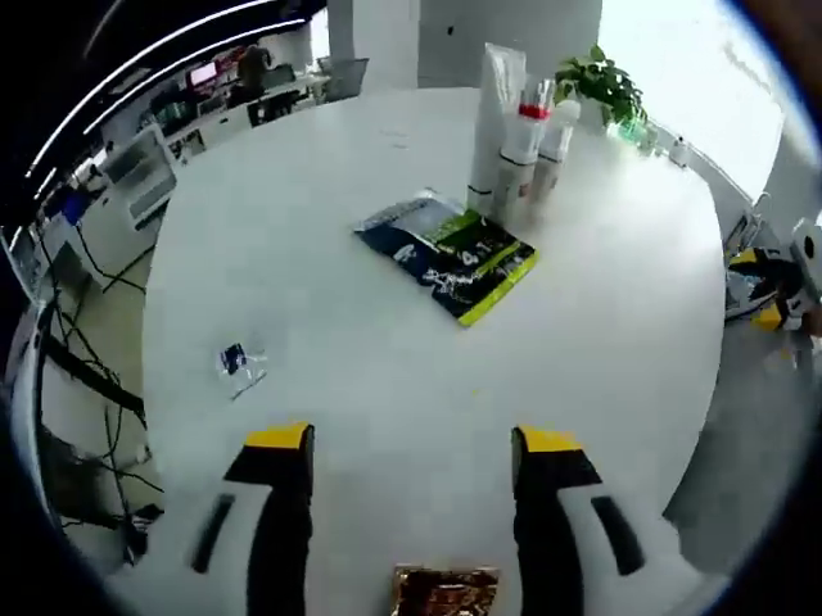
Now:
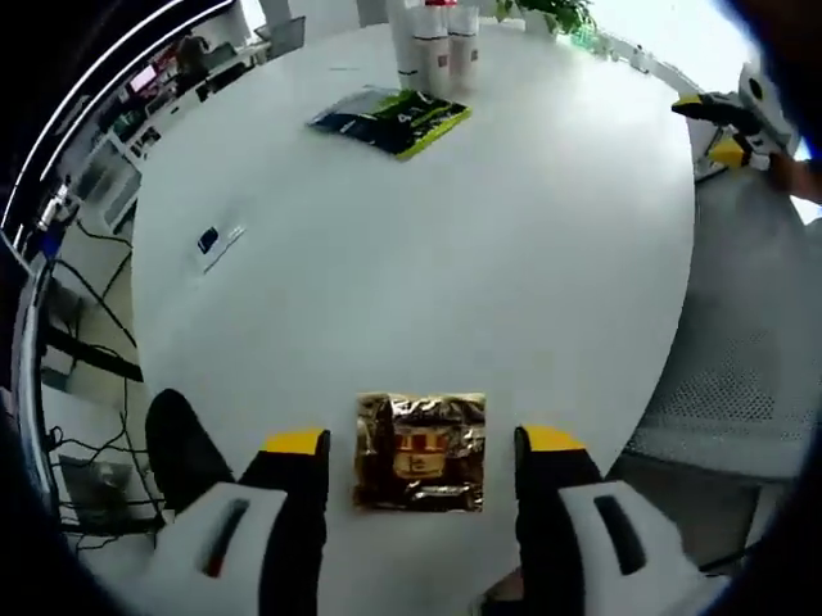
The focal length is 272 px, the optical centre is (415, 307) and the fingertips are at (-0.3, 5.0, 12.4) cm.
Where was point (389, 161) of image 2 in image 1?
[448, 322]
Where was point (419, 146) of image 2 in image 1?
[483, 307]
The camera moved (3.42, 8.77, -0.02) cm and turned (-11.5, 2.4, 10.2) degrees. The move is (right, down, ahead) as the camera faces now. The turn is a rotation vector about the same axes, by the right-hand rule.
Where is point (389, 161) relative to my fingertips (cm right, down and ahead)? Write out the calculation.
Match in image 1: (448, 322)
Lens distortion: too large to triangulate
Depth ≈ 19.2 cm
Right of the camera ≈ -2.0 cm
Down from the camera ≈ -11.6 cm
From the fingertips = (right, down, depth) - fingertips = (-2.0, -11.6, 19.2) - (-0.3, 5.0, 12.4) = (-1.7, -16.6, 6.8) cm
Would closing now pinch that exact spot? no
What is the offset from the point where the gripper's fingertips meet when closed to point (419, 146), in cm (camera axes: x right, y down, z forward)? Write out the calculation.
Match in image 1: (483, 307)
Lens distortion: too large to triangulate
Depth ≈ 19.6 cm
Right of the camera ≈ 0.3 cm
Down from the camera ≈ -13.3 cm
From the fingertips = (right, down, depth) - fingertips = (0.3, -13.3, 19.6) - (-0.3, 5.0, 12.4) = (0.6, -18.3, 7.2) cm
Would closing now pinch that exact spot? no
